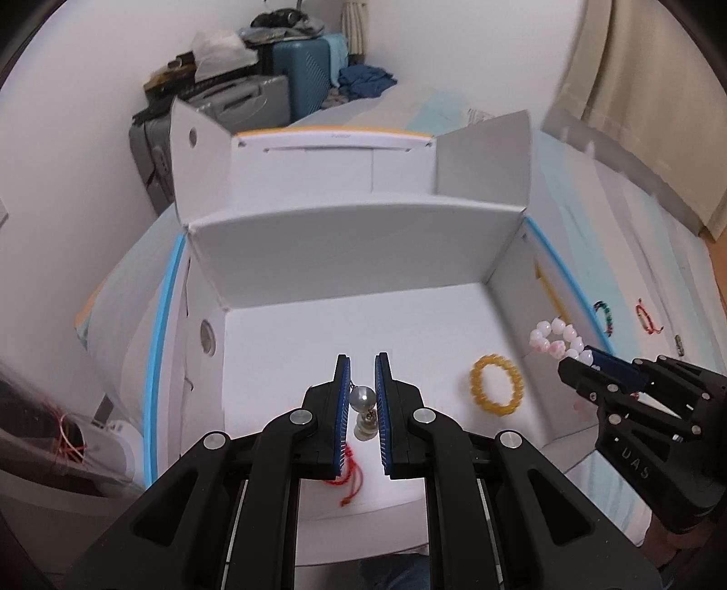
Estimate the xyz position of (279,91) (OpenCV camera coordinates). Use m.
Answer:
(-0.243, -0.611, 0.633)

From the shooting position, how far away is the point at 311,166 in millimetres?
400

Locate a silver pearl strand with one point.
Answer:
(362, 398)

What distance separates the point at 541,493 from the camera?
0.146ft

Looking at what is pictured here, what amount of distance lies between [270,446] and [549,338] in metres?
0.183

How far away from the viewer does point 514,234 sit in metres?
0.275

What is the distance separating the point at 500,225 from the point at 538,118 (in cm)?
108.6

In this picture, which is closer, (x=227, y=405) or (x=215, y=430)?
(x=215, y=430)

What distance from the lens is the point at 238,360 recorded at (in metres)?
0.256

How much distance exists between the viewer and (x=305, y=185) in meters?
0.409

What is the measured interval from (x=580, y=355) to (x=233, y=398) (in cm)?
29.3

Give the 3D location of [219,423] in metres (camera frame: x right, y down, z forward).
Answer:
(-0.127, 0.113, 0.209)

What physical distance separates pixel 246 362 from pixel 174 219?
12.31 inches

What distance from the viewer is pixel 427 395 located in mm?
252

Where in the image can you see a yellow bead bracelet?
(496, 385)

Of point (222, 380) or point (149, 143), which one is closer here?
point (222, 380)

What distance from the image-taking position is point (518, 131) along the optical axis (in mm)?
240

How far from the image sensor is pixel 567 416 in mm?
206

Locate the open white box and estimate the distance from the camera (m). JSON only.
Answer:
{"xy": [355, 254], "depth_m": 0.262}

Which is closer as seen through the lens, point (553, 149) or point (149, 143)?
point (149, 143)
